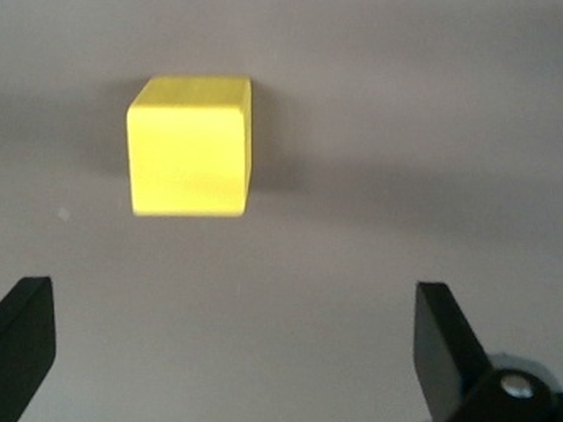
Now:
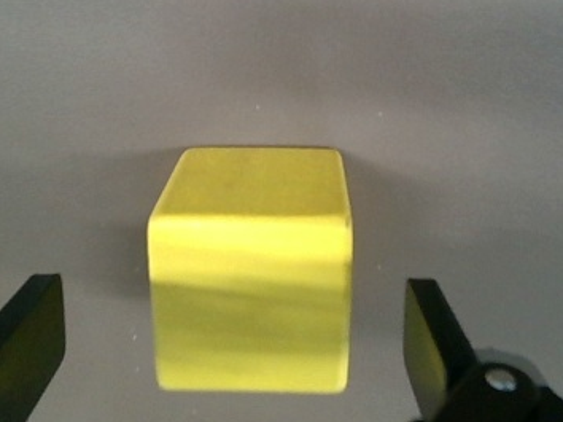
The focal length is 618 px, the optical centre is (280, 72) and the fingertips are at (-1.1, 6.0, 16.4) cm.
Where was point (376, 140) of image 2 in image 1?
[274, 73]
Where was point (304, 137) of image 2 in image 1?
[228, 70]
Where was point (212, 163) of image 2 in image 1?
[166, 84]
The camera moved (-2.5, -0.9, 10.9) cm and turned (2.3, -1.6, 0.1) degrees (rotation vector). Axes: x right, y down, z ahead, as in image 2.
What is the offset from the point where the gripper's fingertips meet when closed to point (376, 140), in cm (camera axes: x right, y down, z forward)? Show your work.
Same point in image 1: (274, 73)
Lens distortion: small
Corrected for the turn = (274, 73) rotated by (-2.3, 1.6, -0.1) degrees = (291, 98)
Parallax in x = 291 - 376 = -85 px
Pixels from centre = 291 - 280 = 11 px
Depth = (focal length * move right - pixels from centre * move ahead) / parallax = (618 * (-2.5) - 11 * 10.9) / (-85) = (-1545 - 119.9) / (-85) = -1664.9 / (-85) = 19.6 cm
Right of the camera = (x - centre x) * depth / focal length = (376 - 280) * 19.6 / 618 = 3.0 cm
Down from the camera = (y - centre y) * depth / focal length = (140 - 72) * 19.6 / 618 = 2.2 cm
Offset = (right, down, depth) - fingertips = (3.0, 2.2, 19.6) - (-1.1, 6.0, 16.4) = (4.1, -3.8, 3.2) cm
If I closed now, would that point be between the fingertips? no
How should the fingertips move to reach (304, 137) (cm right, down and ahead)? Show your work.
Same point in image 1: (228, 70)
Lens distortion: small
Corrected for the turn = (228, 70) rotated by (-2.3, 1.6, -0.1) degrees = (245, 95)
Parallax in x = 245 - 304 = -59 px
Pixels from centre = 245 - 280 = -35 px
Depth = (focal length * move right - pixels from centre * move ahead) / parallax = (618 * (-2.5) - (-35) * 10.9) / (-59) = (-1545 - (-381.5)) / (-59) = -1163.5 / (-59) = 19.7 cm
Right of the camera = (x - centre x) * depth / focal length = (304 - 280) * 19.7 / 618 = 0.8 cm
Down from the camera = (y - centre y) * depth / focal length = (137 - 72) * 19.7 / 618 = 2.1 cm
Offset = (right, down, depth) - fingertips = (0.8, 2.1, 19.7) - (-1.1, 6.0, 16.4) = (1.9, -3.9, 3.3) cm
If I closed now, would that point be between the fingertips? no
